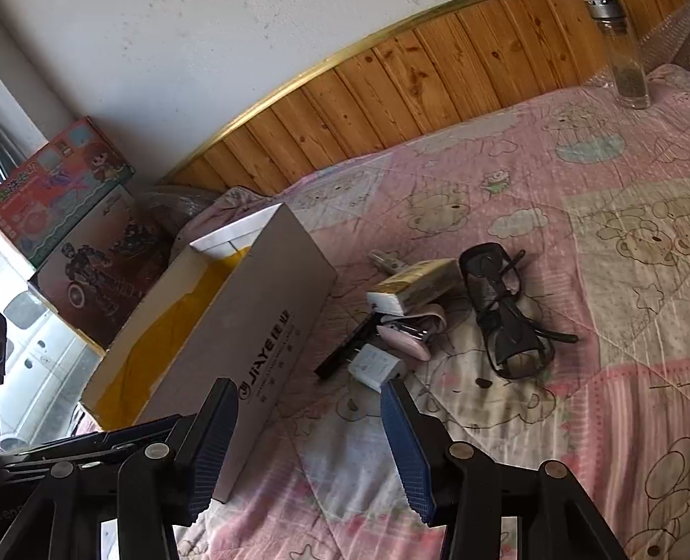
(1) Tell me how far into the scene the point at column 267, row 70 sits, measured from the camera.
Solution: Looks like 62.6cm.
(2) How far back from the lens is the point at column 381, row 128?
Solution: Looks like 66.7cm.
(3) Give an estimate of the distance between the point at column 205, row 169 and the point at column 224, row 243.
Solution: roughly 53.7cm
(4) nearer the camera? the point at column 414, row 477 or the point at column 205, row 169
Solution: Should be the point at column 414, row 477.
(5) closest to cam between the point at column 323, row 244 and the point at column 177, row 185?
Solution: That's the point at column 323, row 244.
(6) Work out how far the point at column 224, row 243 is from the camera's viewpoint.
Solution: I'd estimate 46.0cm.
